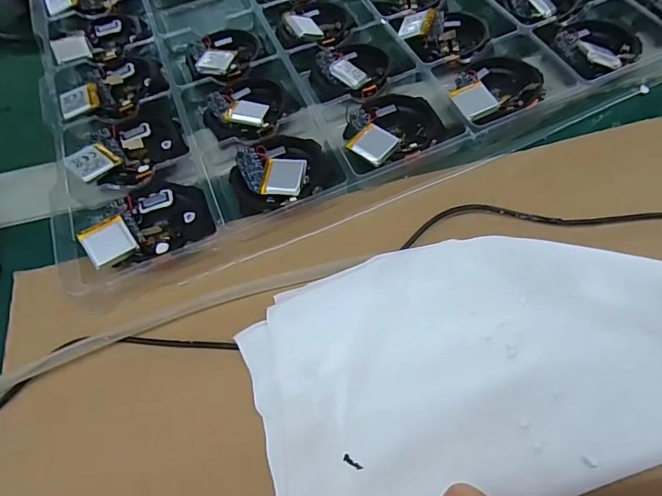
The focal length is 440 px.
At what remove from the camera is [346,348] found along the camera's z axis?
0.198 metres

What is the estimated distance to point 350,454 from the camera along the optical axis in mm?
180

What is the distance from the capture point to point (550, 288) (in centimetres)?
19.4

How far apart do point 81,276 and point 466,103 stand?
220 millimetres

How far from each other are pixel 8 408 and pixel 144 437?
3.09 inches

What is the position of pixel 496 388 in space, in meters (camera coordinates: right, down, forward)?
(0.071, 0.060, 0.183)

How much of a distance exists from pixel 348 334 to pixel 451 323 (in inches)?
1.84

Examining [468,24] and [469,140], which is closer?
[469,140]

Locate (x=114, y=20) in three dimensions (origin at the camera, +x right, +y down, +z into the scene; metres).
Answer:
(-0.159, -0.169, 0.345)

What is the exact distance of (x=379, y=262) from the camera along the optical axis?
212mm

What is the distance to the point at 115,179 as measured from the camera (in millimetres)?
263

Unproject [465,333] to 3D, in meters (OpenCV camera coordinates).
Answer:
(0.061, 0.039, 0.195)

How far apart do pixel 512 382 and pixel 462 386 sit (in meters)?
0.021

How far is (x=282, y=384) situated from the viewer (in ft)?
0.628

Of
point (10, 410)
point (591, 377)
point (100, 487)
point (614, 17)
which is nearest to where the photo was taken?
point (591, 377)

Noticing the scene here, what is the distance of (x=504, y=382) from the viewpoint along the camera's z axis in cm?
18.4

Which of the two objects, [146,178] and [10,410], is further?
[146,178]

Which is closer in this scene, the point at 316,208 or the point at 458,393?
the point at 458,393

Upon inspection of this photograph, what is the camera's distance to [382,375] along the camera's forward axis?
192 mm

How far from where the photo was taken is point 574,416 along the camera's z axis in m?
0.171

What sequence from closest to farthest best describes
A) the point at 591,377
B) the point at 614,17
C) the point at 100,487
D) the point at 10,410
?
the point at 591,377
the point at 10,410
the point at 100,487
the point at 614,17

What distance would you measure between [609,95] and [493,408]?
0.205m

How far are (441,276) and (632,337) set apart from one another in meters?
0.085
